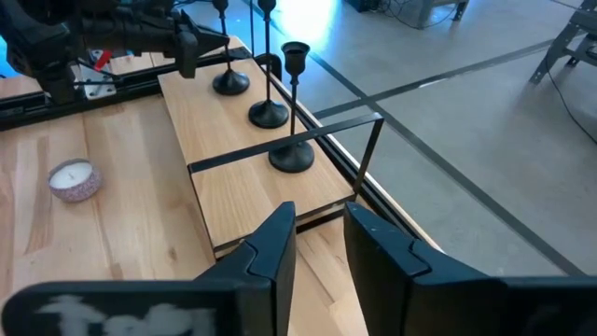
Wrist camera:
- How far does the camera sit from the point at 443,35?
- 281 centimeters.
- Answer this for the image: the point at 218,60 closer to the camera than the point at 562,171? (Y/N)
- Y.
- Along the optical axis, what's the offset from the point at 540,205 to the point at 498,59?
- 105 centimeters.
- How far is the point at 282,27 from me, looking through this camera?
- 276 centimeters.
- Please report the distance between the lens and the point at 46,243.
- 38 centimeters.
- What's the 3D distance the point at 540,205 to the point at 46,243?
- 189 centimeters.
